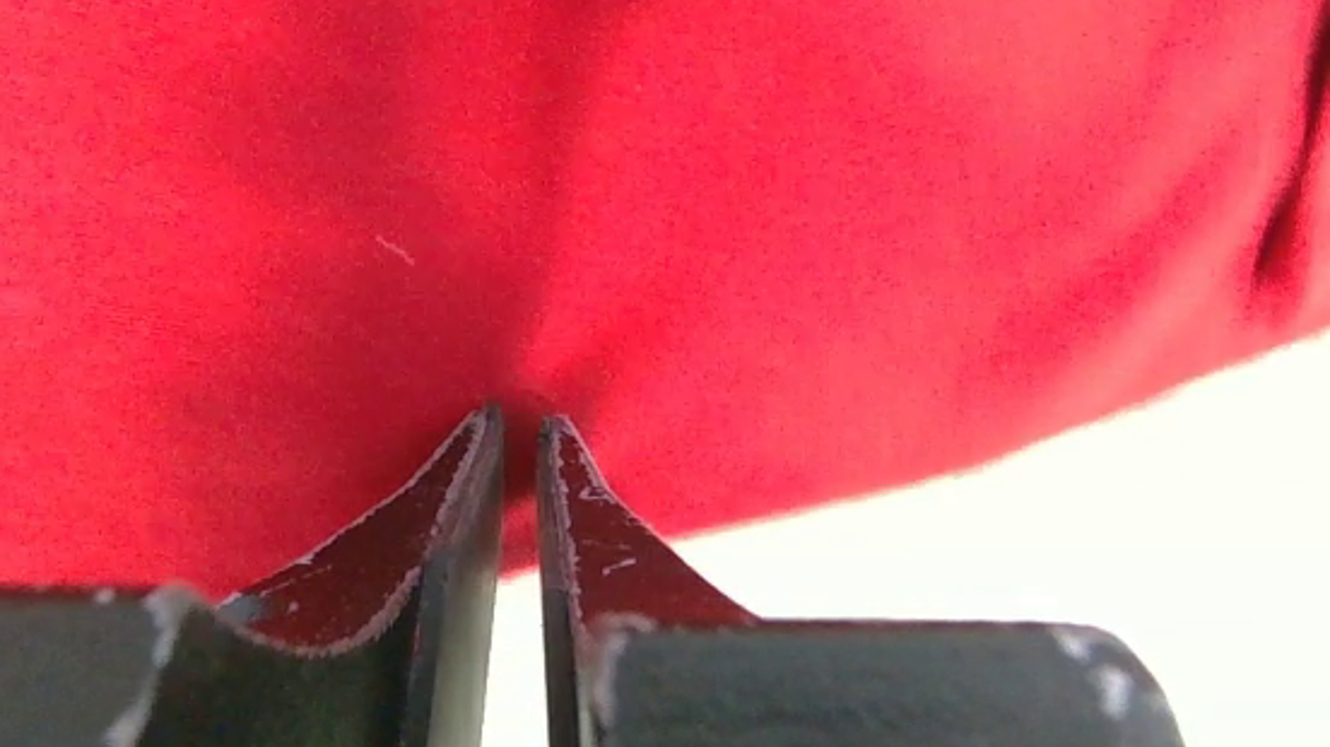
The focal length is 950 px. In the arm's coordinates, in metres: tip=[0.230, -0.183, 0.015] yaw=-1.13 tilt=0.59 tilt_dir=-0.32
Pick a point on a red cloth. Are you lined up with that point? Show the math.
Red cloth: at (817, 116)
Going straight down, the gripper lands at: (495, 403)
Offset right in the image: about 0.058 m
Offset up in the image: about 0.043 m
Image right, in the arm's axes = (cos(yaw), sin(yaw)) = (cos(-1.13), sin(-1.13)) = (0.427, -0.904)
Image up, in the arm's axes = (-sin(yaw), cos(yaw)) = (0.904, 0.427)
Move = offset right * image right + offset up * image up = 0.058 * (0.427, -0.904) + 0.043 * (0.904, 0.427) = (0.064, -0.034) m
Goal = tip + move = (0.230, -0.183) + (0.064, -0.034) = (0.294, -0.217) m
Distance to move = sqrt(0.064^2 + (-0.034)^2) = 0.072 m
Lined up (within 0.02 m)? 0.072 >= 0.02, so no
